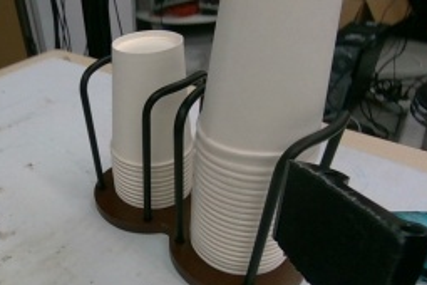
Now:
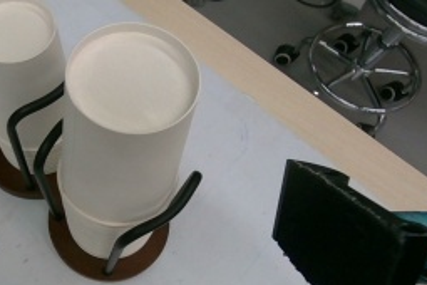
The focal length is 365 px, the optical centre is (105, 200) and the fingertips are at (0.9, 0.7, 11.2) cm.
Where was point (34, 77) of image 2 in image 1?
[167, 69]
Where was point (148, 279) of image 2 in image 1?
out of view
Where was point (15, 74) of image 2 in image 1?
[152, 64]
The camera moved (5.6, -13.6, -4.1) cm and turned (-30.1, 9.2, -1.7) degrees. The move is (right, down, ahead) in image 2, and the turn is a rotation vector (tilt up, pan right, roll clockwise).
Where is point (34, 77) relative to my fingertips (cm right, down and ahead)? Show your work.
In image 1: (167, 69)
Lens distortion: small
With the camera's turn undone = (167, 69) rotated by (30.1, -9.2, 1.7) degrees = (130, -224)
Shift in y = -224 − 77 = -301 px
Pixels from centre = -224 − 200 = -424 px
Depth = (focal length × move down − pixels from centre × move ahead) / shift = (365 × (-13.6) − (-424) × (-4.1)) / (-301) = (-4964 − 1738.4) / (-301) = -6702.4 / (-301) = 22.3 cm
Right of the camera = (x − centre x) × depth / focal length = (34 − 105) × 22.3 / 365 = -4.3 cm
Down from the camera = (y − centre y) × depth / focal length = (77 − 200) × 22.3 / 365 = -7.5 cm
Offset = (right, down, depth) − fingertips = (-4.3, -7.5, 22.3) − (0.9, 0.7, 11.2) = (-5.2, -8.2, 11.1) cm
Between the fingers? no
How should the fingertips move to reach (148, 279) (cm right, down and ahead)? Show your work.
In image 1: out of view, so can't triangulate
Estimated depth ≈ 31.7 cm
Right of the camera = (x − centre x) × depth / focal length = (148 − 105) × 31.7 / 365 = 3.7 cm
Down from the camera = (y − centre y) × depth / focal length = (279 − 200) × 31.7 / 365 = 6.9 cm
Offset = (right, down, depth) − fingertips = (3.7, 6.9, 31.7) − (0.9, 0.7, 11.2) = (2.8, 6.2, 20.5) cm
Between the fingers? no
